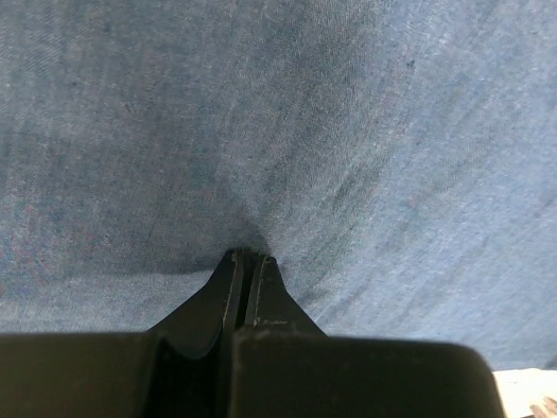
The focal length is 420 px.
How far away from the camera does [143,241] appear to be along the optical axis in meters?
0.124

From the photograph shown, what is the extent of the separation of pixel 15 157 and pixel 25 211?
0.052ft

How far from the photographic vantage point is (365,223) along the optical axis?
157 mm

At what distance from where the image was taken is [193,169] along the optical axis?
0.115m

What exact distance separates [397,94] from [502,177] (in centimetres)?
7.5

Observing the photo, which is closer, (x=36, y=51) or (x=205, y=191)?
(x=36, y=51)

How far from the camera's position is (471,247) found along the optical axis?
19.7 centimetres

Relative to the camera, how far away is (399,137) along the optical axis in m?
0.137

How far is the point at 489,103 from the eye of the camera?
0.143 meters

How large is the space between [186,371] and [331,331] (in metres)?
0.160

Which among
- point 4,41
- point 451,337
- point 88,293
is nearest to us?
point 4,41

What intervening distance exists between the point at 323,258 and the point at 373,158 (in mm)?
44

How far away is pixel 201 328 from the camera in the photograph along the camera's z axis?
8.1cm

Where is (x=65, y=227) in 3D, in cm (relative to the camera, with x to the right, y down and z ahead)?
(-5.8, 0.5, 11.1)

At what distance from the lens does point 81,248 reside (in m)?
0.117

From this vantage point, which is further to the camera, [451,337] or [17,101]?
[451,337]

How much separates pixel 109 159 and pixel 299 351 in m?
0.087

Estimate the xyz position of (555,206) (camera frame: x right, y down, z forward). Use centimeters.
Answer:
(13.2, -0.1, 20.2)

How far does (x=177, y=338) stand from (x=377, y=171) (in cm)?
9.3

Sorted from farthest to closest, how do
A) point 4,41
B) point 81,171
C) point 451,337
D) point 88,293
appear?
point 451,337, point 88,293, point 81,171, point 4,41

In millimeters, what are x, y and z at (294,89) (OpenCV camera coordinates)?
(4, -32, 112)

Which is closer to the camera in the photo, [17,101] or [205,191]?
[17,101]

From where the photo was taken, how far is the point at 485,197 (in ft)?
0.577
